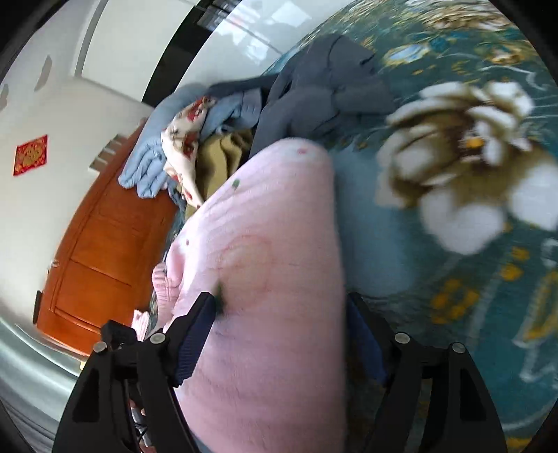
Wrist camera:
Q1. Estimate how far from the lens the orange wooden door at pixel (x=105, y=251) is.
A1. About 820 mm.

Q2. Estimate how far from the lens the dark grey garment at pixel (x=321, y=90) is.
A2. About 168 mm.

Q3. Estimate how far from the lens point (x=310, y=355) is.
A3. About 91 mm.

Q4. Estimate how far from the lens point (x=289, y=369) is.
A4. About 87 mm.

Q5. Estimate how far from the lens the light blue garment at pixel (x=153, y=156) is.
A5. About 845 mm.

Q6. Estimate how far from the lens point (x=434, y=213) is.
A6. About 103 mm.

